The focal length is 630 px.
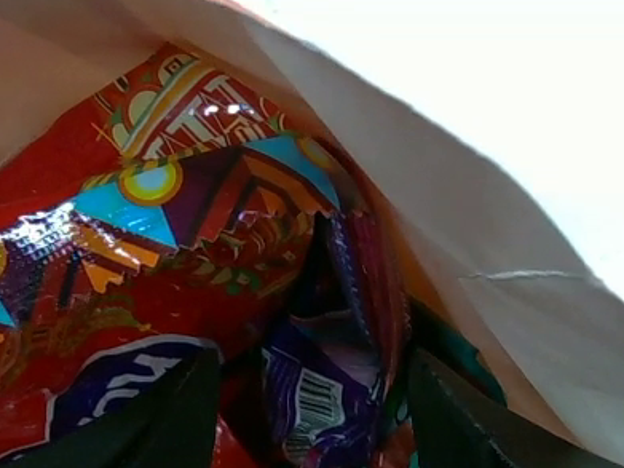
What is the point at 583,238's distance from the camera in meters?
0.285

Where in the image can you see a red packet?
(64,286)

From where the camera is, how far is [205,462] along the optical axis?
131mm

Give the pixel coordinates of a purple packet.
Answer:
(307, 401)

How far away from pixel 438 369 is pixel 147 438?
0.203 feet

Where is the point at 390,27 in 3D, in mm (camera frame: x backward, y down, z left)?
(-359, -115, -44)

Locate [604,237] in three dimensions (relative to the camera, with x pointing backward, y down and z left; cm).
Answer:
(-28.2, 0.1, -13.2)

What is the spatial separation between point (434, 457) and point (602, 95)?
247mm

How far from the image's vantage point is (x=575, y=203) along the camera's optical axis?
0.292m

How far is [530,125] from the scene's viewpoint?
0.312 metres

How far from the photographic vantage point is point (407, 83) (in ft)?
1.126

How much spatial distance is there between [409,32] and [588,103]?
4.11 inches

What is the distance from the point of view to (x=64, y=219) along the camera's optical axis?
0.145 metres

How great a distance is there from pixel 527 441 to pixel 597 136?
0.247m

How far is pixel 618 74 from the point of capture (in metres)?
0.305

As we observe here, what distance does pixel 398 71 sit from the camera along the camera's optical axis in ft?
1.141
